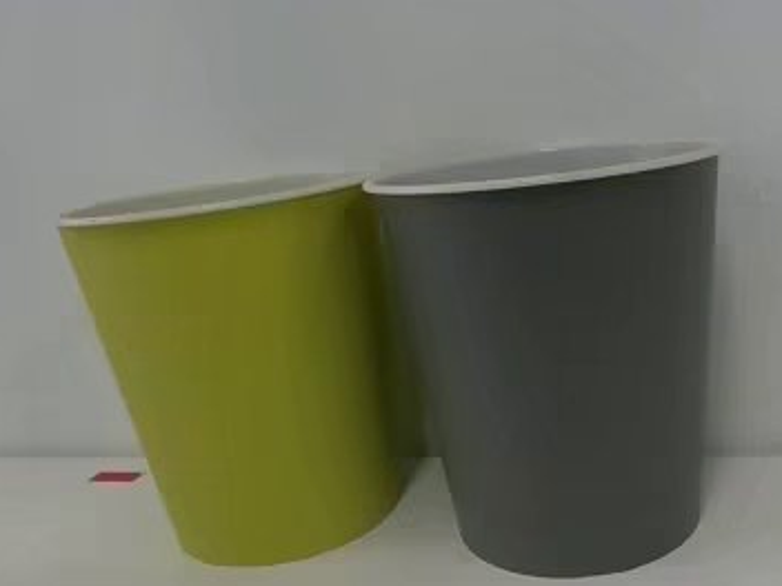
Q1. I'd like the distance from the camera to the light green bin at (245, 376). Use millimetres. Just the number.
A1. 502

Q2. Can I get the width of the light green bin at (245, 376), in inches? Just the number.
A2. 6.6

